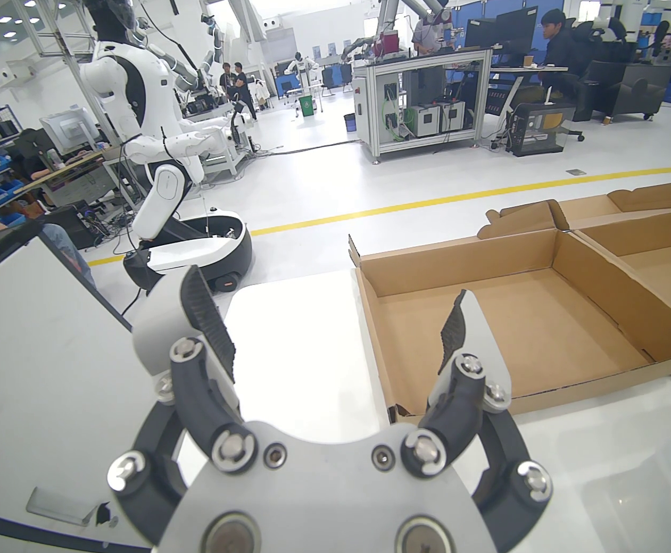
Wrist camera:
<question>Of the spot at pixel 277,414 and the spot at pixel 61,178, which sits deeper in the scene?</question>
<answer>spot at pixel 61,178</answer>
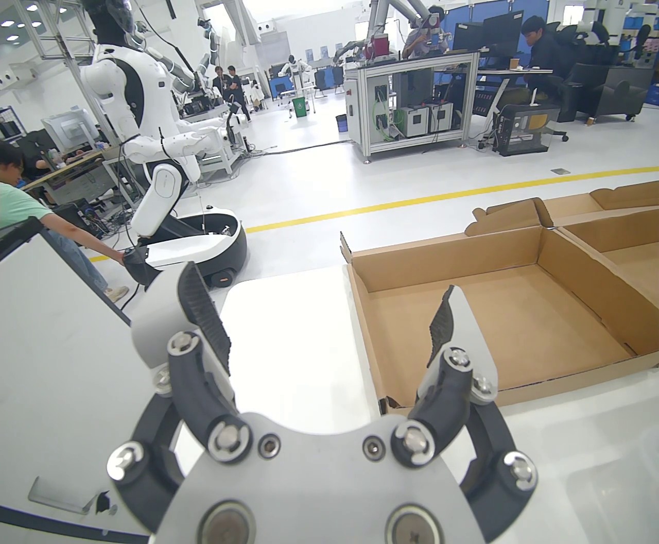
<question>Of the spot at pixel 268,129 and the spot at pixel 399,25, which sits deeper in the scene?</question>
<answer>spot at pixel 268,129</answer>
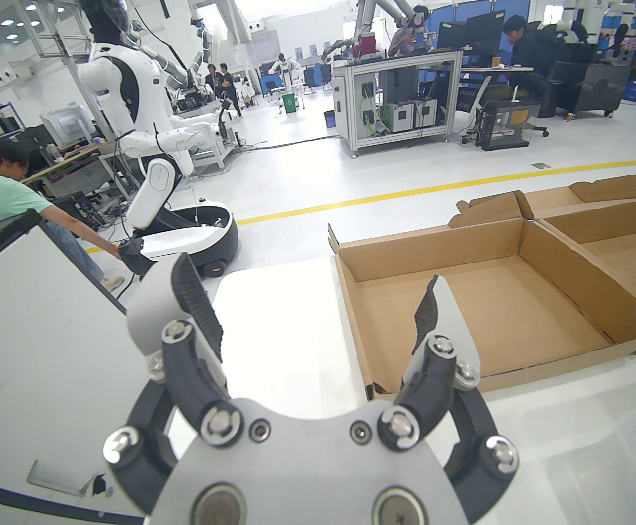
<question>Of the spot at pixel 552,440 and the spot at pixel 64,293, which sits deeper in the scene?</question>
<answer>spot at pixel 64,293</answer>
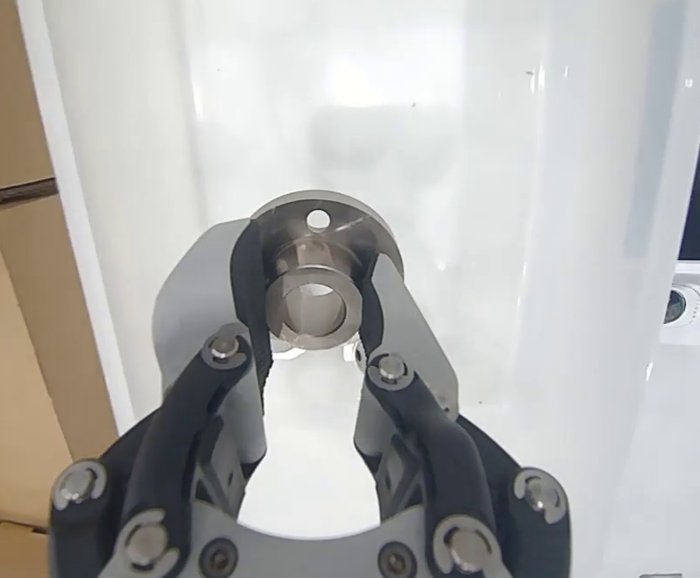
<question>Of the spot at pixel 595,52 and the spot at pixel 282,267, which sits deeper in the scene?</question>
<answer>spot at pixel 595,52</answer>
